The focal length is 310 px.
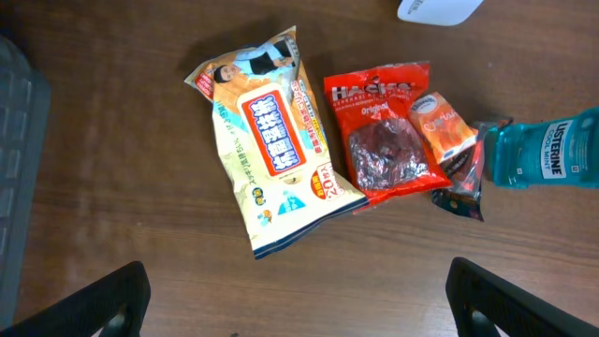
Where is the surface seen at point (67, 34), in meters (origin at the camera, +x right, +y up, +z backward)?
(-0.265, 0.154, -0.343)

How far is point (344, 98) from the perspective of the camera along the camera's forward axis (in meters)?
0.342

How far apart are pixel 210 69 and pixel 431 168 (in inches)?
10.02

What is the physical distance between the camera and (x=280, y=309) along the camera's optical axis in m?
0.344

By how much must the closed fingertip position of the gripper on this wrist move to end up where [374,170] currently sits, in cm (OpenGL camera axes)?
(8.2, 3.2, -23.6)

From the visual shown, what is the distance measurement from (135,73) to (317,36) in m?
0.219

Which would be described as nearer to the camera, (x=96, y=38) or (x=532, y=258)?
(x=96, y=38)

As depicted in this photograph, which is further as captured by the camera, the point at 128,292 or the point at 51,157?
the point at 51,157

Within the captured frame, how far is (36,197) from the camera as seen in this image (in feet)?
1.071

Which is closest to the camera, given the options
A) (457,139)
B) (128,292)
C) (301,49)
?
(128,292)

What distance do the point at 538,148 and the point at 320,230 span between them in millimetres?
246

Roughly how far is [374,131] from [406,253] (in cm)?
15.3

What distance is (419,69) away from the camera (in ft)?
1.079

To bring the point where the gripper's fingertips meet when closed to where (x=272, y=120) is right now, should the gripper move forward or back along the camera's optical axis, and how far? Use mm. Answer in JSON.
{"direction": "forward", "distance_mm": 228}

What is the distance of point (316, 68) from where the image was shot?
369mm

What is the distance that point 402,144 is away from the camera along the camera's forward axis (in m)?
0.325

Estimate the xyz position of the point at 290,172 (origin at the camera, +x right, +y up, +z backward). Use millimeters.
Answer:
(-10, -4, -327)

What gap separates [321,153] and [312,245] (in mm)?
109

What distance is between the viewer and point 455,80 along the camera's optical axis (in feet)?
1.266

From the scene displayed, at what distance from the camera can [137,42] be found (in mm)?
350

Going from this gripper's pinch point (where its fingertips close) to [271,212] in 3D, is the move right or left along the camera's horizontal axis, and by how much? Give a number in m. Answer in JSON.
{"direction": "left", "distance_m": 0.029}

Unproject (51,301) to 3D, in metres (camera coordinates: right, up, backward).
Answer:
(-0.266, -0.142, -0.321)

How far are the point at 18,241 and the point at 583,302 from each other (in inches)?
25.97

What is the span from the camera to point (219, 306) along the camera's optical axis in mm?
338

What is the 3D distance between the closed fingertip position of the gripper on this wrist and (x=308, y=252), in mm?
264

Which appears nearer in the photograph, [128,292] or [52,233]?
[128,292]

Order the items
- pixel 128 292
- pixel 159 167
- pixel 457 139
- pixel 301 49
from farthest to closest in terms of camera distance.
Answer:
pixel 301 49
pixel 159 167
pixel 457 139
pixel 128 292
